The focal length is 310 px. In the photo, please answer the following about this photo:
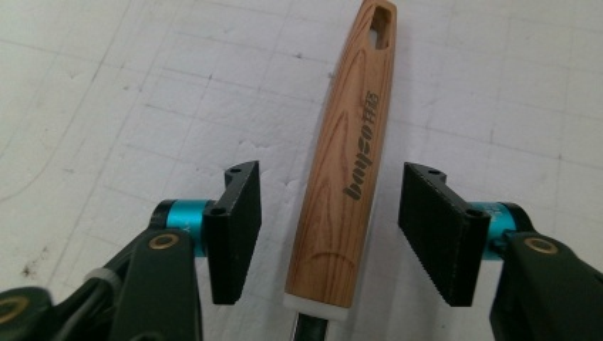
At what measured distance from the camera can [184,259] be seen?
2.38 inches

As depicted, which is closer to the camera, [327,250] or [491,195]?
[327,250]

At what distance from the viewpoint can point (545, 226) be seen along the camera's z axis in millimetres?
108

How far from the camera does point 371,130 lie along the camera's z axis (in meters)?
0.104

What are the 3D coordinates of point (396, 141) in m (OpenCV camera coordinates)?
(0.037, -0.012, 0.122)

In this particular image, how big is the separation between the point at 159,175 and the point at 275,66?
6.8 cm

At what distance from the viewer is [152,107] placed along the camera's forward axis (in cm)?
13.7

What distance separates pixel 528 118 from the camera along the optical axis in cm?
11.9

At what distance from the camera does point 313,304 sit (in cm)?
8.7

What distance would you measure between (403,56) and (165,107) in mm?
106

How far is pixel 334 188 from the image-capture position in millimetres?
95

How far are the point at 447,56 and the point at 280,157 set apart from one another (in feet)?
0.269

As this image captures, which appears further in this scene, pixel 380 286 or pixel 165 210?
pixel 380 286

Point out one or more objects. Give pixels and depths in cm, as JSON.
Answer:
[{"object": "wooden handle", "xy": [350, 164], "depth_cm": 9.8}]

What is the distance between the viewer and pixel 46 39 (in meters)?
0.154

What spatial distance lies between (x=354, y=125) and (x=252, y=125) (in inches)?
1.85

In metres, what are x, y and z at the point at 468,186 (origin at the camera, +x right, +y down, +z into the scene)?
(0.062, 0.006, 0.114)

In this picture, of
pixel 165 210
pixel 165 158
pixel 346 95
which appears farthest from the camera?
pixel 165 158
